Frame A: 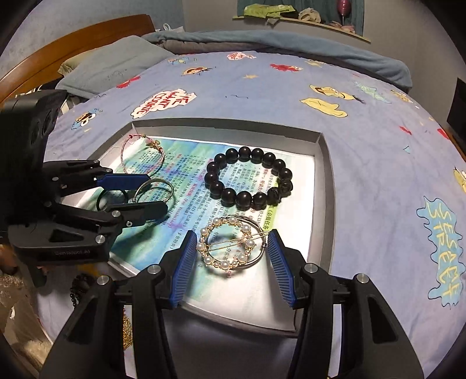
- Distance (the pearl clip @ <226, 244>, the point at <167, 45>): 136.4cm
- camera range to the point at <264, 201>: 15.5cm
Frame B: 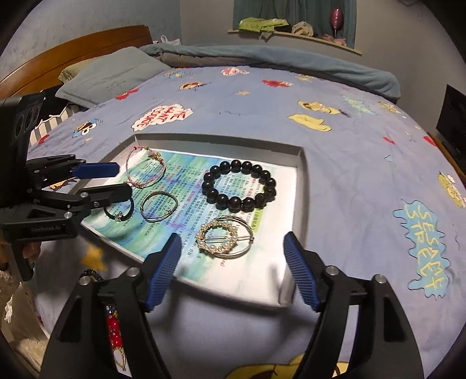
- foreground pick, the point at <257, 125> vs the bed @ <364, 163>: the bed @ <364, 163>
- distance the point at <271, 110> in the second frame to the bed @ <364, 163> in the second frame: 25.2cm
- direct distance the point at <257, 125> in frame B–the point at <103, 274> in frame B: 35.2cm
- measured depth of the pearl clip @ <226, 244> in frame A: 13.6cm
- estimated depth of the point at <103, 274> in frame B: 14.5cm
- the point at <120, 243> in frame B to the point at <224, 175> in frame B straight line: 15.3cm
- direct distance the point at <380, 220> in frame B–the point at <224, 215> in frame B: 19.5cm
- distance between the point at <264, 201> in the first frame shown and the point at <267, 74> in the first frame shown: 49.5cm
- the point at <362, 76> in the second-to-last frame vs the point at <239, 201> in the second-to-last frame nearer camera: the point at <239, 201> in the second-to-last frame
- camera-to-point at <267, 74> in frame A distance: 46.8cm
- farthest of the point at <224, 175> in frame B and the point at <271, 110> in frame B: the point at <271, 110> in frame B
